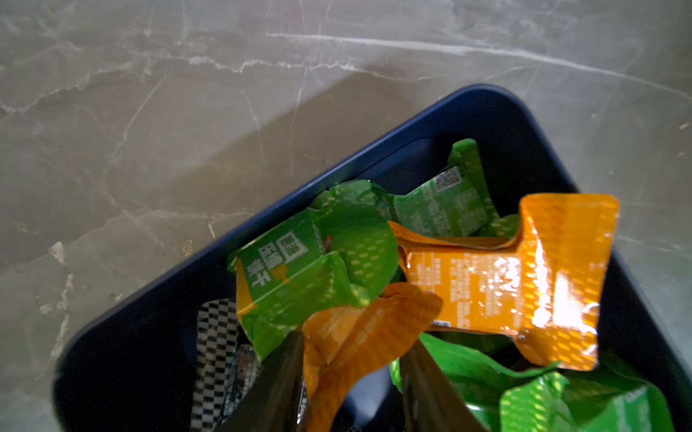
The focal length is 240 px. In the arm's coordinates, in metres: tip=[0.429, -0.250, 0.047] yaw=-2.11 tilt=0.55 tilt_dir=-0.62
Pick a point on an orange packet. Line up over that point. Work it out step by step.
Orange packet: at (375, 318)
Going straight down, the gripper lands at: (347, 346)
Offset right in the image ≈ 0.010 m
Offset up in the image ≈ 0.013 m
Image right, in the arm's axes = (cos(yaw), sin(yaw)) = (cos(-2.11), sin(-2.11)) = (-0.513, -0.858)
Image up, in the arm's axes = (-sin(yaw), cos(yaw)) = (0.858, -0.513)
Move = offset right * image right + offset up * image up = 0.010 * (-0.513, -0.858) + 0.013 * (0.858, -0.513) = (0.006, -0.015) m
Target = tip + move = (0.429, -0.250) + (0.006, -0.015) = (0.435, -0.265) m
Distance to move = sqrt(0.006^2 + (-0.015)^2) = 0.016 m
Already lined up (within 0.02 m)? 0.016 < 0.02, so yes
